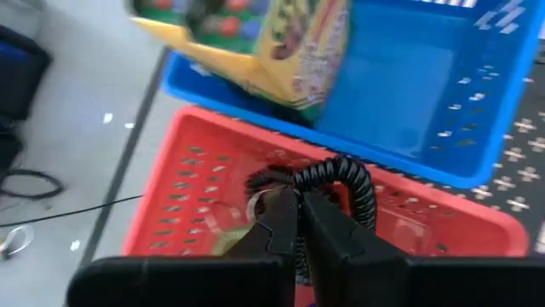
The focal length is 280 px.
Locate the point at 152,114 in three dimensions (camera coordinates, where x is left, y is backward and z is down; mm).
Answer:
(651, -1467, -221)

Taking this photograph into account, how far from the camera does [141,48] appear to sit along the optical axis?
5.126 ft

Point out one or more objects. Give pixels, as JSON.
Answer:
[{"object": "black coiled band", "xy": [341, 174]}]

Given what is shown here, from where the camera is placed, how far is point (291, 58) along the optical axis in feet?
0.36

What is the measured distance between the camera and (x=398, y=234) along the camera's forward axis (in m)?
0.15

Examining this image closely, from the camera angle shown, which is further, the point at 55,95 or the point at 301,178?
the point at 55,95

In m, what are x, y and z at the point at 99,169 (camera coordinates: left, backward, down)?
(0.984, -1.532, 0.074)

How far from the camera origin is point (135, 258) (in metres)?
0.04

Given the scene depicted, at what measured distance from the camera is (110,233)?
4.742ft

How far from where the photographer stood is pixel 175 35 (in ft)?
0.33

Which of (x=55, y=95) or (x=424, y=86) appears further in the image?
(x=55, y=95)

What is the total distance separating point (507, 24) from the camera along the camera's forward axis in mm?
115

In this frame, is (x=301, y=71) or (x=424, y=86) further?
(x=424, y=86)

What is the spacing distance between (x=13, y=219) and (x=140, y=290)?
2.34 metres

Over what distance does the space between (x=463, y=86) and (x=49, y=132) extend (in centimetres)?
217.1

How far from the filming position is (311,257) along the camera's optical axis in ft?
0.29

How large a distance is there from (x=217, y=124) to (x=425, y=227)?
0.402 ft

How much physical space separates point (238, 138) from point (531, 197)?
15.3cm
